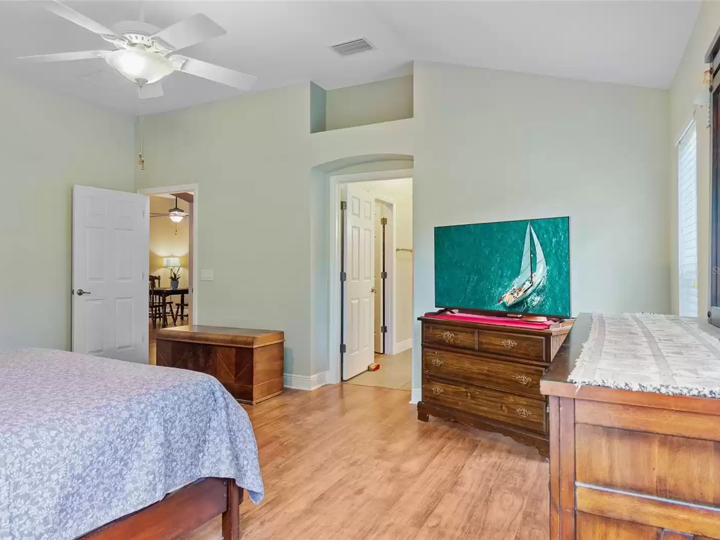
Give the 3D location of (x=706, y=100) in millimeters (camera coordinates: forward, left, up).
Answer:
(1876, -1364, 668)

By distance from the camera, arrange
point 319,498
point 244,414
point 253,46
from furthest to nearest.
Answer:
point 253,46
point 319,498
point 244,414

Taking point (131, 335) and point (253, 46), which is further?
point (131, 335)

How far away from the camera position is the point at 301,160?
4491 millimetres

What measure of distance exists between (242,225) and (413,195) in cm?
189

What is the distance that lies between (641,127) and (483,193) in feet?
3.62

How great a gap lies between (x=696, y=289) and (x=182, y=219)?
943cm

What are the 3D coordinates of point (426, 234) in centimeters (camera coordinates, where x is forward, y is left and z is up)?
(391, -55, 29)

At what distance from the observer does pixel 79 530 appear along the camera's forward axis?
52.4 inches

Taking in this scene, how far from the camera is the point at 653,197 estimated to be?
10.2ft

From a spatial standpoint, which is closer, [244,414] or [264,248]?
[244,414]

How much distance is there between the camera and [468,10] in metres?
2.67

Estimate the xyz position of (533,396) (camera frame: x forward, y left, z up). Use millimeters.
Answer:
(2907, -1066, -780)

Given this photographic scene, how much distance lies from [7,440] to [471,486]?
82.2 inches

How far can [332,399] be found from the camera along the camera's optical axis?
13.5 feet

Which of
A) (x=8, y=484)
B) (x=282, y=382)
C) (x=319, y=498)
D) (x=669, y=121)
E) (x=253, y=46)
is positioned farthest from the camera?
(x=282, y=382)

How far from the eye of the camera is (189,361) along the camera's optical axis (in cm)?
432

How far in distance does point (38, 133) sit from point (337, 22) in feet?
10.4

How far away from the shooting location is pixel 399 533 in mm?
2027

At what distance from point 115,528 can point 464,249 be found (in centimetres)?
273

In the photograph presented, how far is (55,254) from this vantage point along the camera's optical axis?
4578 millimetres

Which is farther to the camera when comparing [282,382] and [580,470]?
[282,382]

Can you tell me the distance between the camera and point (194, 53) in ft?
12.1
